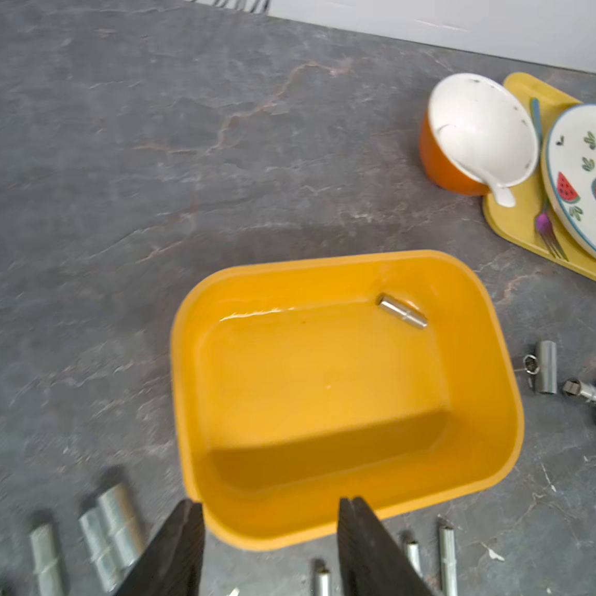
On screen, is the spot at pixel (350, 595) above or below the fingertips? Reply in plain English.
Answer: The spot at pixel (350, 595) appears below the fingertips in the image.
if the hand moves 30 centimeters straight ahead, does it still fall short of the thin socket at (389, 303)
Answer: nope
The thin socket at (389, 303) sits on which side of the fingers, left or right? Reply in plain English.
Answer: right
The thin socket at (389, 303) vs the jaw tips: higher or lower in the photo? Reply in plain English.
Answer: The thin socket at (389, 303) is higher in the photo.
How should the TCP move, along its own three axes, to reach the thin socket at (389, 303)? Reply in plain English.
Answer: It's 10.8 centimeters right, 4.7 centimeters down and 22.4 centimeters forward in the gripper's frame.
